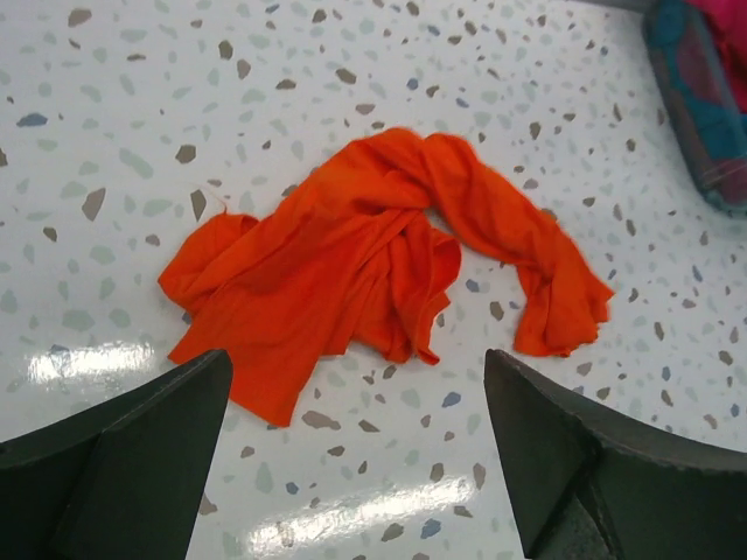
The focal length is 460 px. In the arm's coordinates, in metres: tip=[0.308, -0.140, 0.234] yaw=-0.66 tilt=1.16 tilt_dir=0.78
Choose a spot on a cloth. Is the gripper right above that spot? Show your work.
Cloth: at (348, 263)
Spot straight below the gripper: (285, 394)
Gap right in the image ≈ 0.037 m
Gap up in the image ≈ 0.093 m
Image right, in the arm's axes = (cos(yaw), sin(yaw)) = (cos(-0.66), sin(-0.66)) = (0.790, -0.613)
Image up, in the arm's axes = (-sin(yaw), cos(yaw)) = (0.613, 0.790)
Move = gap right × image right + gap up × image up = 0.037 × (0.790, -0.613) + 0.093 × (0.613, 0.790) = (0.086, 0.051) m
New position = tip + move = (0.308, -0.140) + (0.086, 0.051) = (0.394, -0.089) m
Length of the move = √(0.086² + 0.051²) = 0.100 m
Lined up (within 0.02 m)? 0.100 ≥ 0.02, so no
